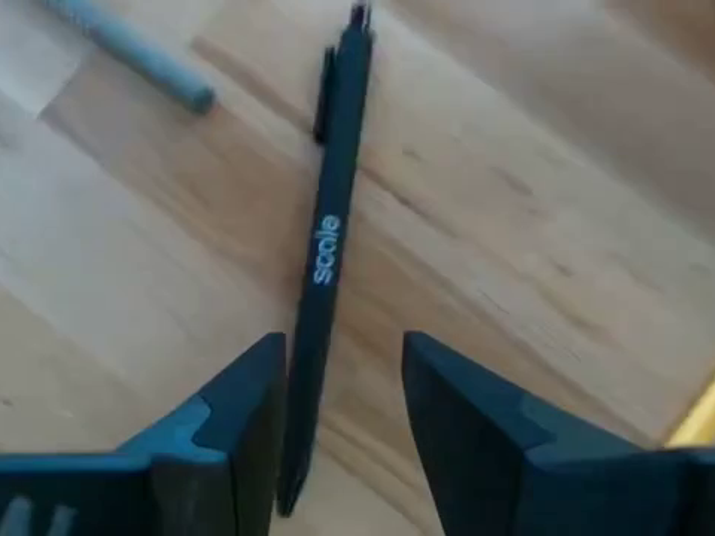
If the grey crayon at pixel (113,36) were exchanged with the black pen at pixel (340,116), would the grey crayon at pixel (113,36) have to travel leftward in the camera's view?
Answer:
no
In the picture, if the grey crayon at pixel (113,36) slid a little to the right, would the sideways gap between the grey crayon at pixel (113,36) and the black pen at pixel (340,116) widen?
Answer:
no
